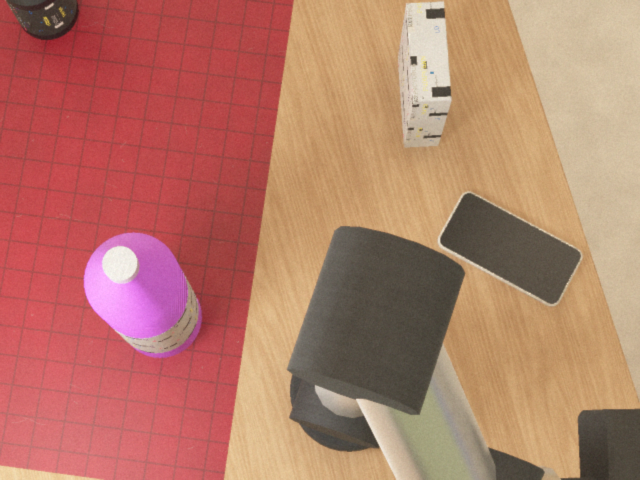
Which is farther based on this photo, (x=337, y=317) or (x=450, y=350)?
(x=450, y=350)

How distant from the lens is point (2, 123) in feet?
5.088

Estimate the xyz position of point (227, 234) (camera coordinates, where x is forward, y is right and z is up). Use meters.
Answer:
(1.524, -0.101, 0.006)

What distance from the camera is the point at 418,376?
36.03 inches

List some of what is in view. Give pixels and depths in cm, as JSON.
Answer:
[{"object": "bottle", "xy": [143, 294], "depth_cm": 123.9}, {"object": "phone", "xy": [510, 249], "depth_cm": 151.1}]

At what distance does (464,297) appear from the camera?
1.509 meters

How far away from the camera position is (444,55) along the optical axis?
4.556 feet

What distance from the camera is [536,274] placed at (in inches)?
59.27

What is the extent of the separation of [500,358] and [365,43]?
384 mm

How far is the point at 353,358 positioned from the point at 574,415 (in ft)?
2.116

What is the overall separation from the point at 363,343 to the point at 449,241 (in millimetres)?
627

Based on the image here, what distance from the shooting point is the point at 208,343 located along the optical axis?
1499 mm

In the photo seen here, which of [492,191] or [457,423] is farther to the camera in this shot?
[492,191]

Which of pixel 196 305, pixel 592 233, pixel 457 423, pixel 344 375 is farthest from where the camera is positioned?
pixel 592 233

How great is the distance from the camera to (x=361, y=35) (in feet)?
5.153

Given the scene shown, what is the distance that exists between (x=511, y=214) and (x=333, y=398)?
0.393 meters

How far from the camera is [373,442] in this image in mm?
1364

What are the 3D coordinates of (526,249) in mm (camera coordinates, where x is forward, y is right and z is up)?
(1511, 224, -10)
